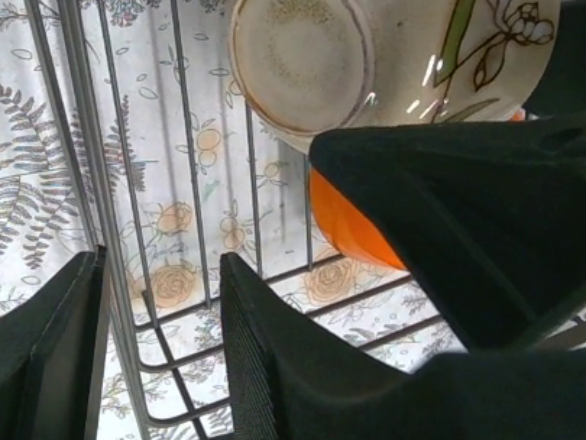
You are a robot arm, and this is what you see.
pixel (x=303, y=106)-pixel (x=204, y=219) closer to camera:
pixel (x=303, y=106)
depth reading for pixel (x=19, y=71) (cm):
24.2
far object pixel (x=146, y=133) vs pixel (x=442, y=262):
pixel (x=146, y=133)
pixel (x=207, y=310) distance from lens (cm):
35.2
